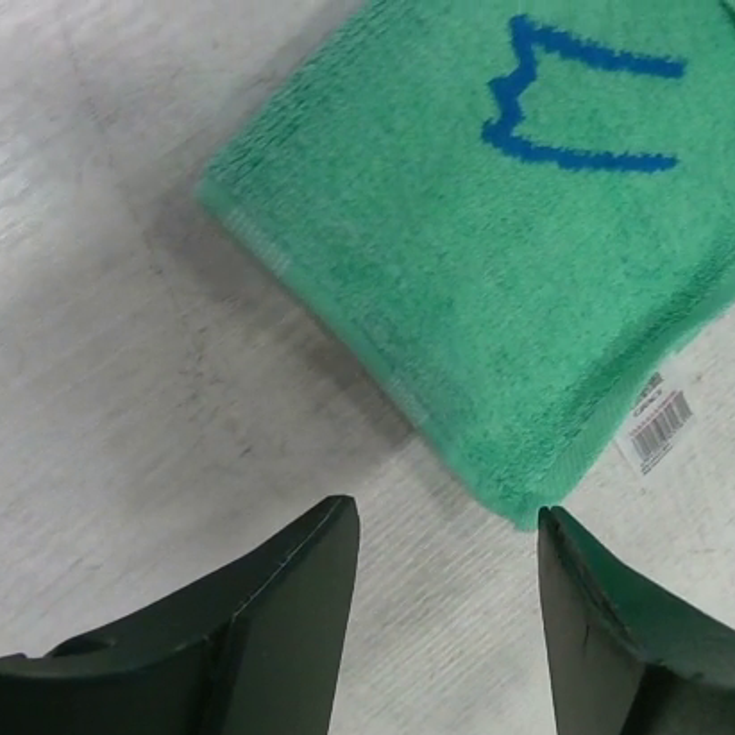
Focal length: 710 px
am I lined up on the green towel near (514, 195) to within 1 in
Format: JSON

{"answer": false}

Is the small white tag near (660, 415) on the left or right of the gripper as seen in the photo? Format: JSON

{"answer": "right"}

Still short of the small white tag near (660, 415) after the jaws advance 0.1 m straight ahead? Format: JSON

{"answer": false}

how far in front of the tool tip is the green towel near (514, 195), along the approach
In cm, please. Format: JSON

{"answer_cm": 6.8}

